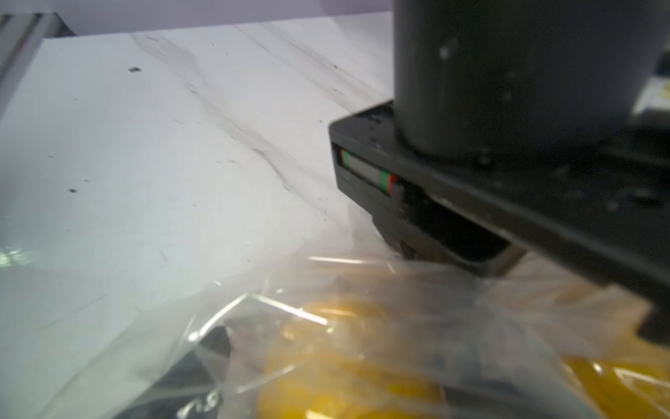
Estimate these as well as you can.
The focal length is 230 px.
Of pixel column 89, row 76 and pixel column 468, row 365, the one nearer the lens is pixel column 468, row 365.
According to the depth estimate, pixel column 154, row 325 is 0.12 m from the camera.
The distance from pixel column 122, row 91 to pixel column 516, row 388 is 0.33 m.
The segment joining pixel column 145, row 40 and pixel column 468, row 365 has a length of 0.40 m.
